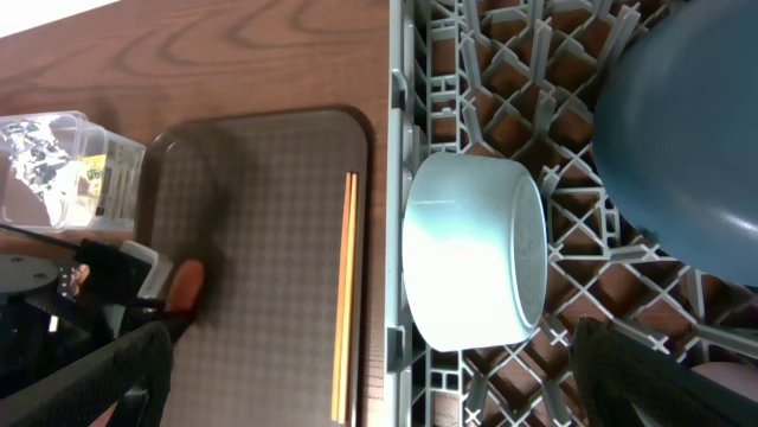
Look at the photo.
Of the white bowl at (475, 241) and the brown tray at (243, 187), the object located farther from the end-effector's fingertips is the brown tray.
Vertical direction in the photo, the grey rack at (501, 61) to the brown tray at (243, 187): down.
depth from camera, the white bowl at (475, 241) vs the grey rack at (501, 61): closer
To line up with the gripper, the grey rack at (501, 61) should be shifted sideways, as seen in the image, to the left.
